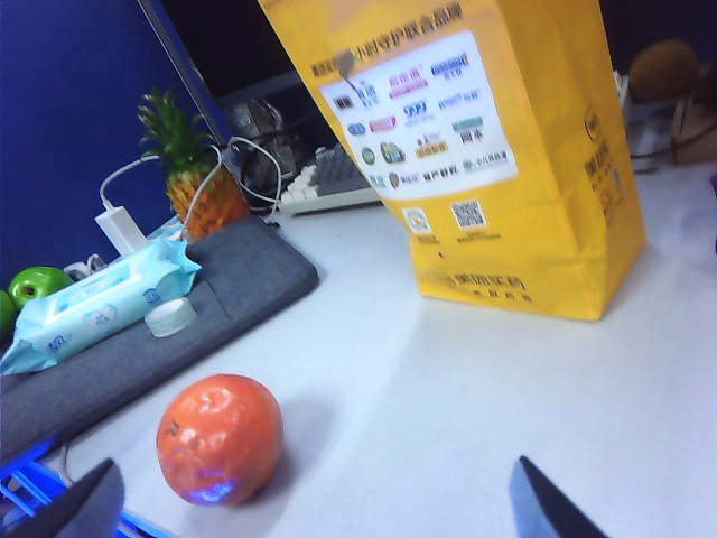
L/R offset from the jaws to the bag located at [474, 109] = 0.065 m right
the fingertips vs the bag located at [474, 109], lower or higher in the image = lower
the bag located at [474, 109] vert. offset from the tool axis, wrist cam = 0.008 m up
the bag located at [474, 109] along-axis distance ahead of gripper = 0.229 m
